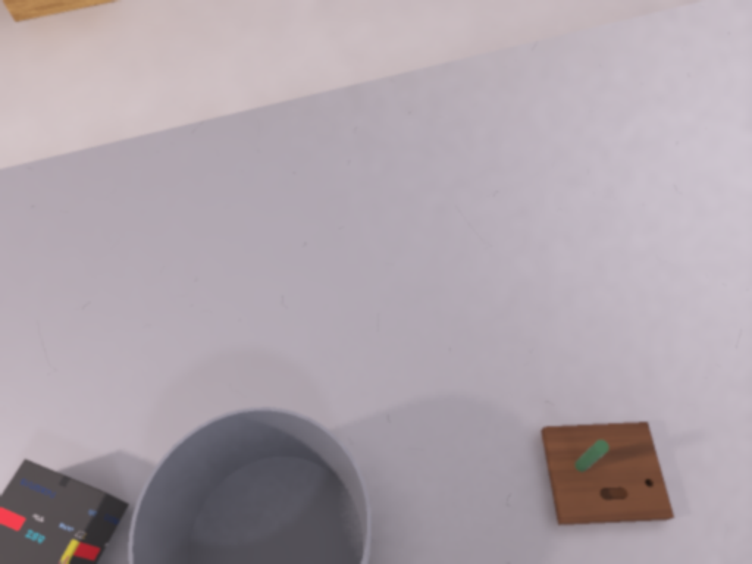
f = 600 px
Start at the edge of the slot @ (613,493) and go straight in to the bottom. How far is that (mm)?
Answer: 5
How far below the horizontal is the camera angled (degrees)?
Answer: 59
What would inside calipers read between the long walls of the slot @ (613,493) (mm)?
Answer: 7
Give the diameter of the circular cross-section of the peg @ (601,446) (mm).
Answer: 7
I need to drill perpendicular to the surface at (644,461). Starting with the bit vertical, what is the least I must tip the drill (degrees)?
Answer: 0
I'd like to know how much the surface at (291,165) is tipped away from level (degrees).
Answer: 0
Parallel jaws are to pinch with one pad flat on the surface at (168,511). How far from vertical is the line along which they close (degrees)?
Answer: 86
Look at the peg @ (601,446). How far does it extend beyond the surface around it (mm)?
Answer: 41
